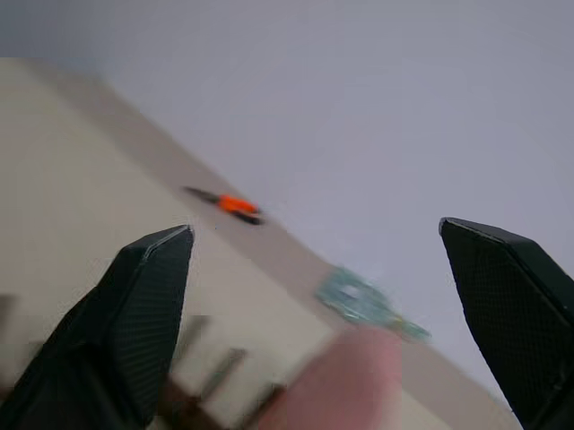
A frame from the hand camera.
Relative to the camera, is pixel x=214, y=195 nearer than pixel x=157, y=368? no
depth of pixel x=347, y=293 approx. 0.619 m
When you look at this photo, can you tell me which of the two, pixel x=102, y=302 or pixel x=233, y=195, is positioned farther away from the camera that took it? pixel x=233, y=195
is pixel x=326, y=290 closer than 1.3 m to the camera yes
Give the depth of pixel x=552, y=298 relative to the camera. approx. 0.060 m
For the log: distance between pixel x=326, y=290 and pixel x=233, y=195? approx. 0.269 m
